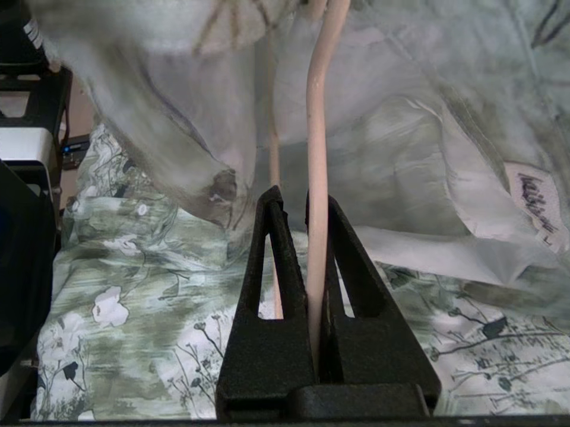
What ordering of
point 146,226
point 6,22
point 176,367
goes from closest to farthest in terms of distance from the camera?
1. point 176,367
2. point 146,226
3. point 6,22

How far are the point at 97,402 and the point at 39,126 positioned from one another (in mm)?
381

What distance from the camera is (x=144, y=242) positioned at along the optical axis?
38.4cm

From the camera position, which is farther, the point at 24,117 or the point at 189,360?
the point at 24,117

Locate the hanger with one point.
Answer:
(317, 148)

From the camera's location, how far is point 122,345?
34.2 centimetres

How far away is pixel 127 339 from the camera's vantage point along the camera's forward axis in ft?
1.126

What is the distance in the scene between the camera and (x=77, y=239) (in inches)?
16.32

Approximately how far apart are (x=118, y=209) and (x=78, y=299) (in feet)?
0.332

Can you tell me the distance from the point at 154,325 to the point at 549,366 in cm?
30.0

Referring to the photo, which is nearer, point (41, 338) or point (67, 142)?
point (41, 338)

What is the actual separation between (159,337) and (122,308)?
0.172 feet

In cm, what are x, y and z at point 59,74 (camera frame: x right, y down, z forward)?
(-33.2, -20.4, 55.1)

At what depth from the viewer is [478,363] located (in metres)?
0.263

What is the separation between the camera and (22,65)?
542mm

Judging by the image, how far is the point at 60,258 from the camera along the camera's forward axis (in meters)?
0.410

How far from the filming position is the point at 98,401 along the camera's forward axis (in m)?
0.318

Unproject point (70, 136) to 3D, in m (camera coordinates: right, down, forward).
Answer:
(-0.320, -0.115, 0.562)
